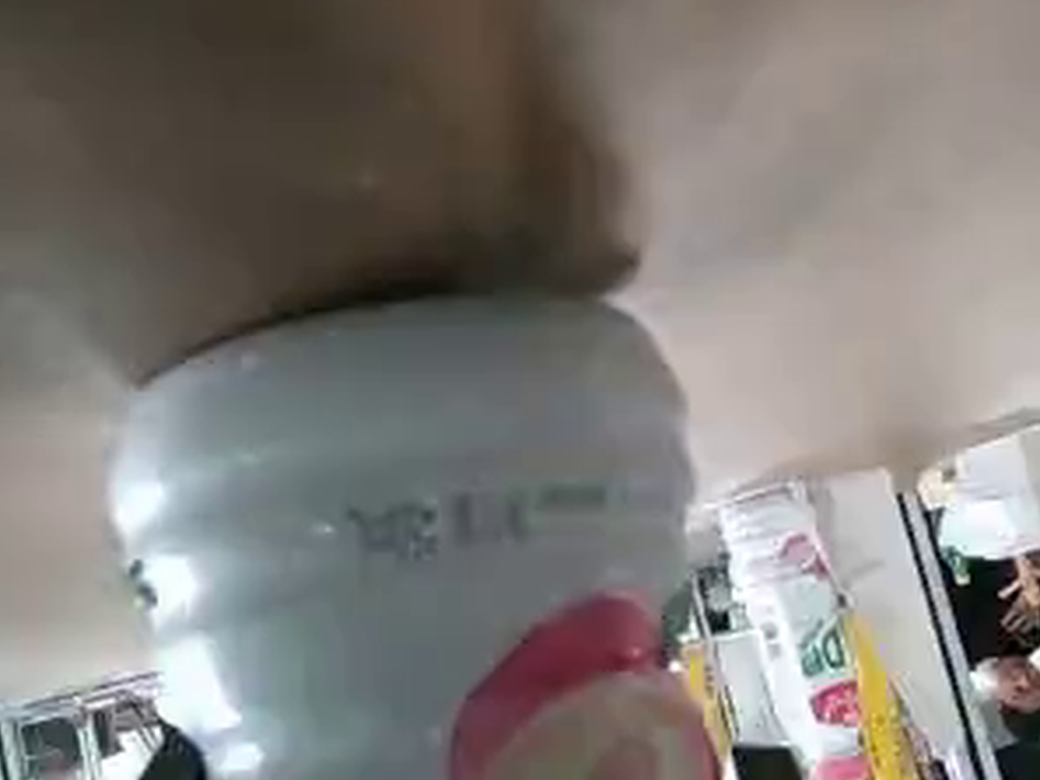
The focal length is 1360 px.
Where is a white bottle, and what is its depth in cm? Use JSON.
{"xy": [397, 519], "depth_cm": 11.5}
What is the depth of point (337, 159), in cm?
9.2
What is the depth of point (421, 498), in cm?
11.5
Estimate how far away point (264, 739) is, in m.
0.12
